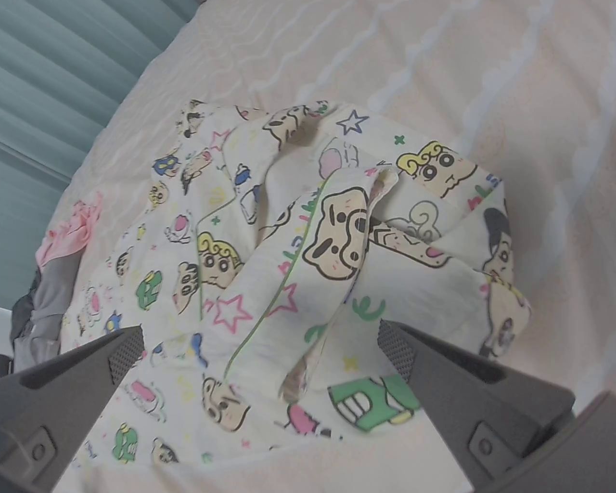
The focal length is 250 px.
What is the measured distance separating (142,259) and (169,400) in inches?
6.54

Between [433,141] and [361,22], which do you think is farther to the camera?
[361,22]

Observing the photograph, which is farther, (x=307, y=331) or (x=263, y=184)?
(x=263, y=184)

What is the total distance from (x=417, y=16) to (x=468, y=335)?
267 millimetres

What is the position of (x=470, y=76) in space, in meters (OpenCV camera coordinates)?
(0.124, -0.113, 0.142)

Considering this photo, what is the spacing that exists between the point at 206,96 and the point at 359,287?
0.382 m

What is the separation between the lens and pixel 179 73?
1.549 ft

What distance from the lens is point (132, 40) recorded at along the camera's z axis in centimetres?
78.9

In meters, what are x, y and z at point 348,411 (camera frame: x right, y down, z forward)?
(0.022, 0.078, 0.112)

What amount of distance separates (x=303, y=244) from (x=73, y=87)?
1.547 m

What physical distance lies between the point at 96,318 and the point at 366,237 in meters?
0.390

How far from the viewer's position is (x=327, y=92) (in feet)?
0.691

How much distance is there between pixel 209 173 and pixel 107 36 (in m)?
1.357

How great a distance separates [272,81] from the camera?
0.255 metres

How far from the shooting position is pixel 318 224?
15.2 cm

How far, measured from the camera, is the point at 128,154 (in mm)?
459

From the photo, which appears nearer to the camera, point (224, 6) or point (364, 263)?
point (364, 263)

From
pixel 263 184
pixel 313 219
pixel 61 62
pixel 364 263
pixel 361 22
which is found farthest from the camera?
pixel 61 62

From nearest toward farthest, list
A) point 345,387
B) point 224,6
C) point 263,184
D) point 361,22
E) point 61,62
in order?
point 345,387 → point 263,184 → point 361,22 → point 224,6 → point 61,62

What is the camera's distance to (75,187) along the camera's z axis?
780 mm

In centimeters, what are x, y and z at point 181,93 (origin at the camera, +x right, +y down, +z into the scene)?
(-25.4, -31.3, 40.7)

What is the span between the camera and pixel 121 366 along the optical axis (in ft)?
0.226

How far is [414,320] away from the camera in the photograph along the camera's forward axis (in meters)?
0.105
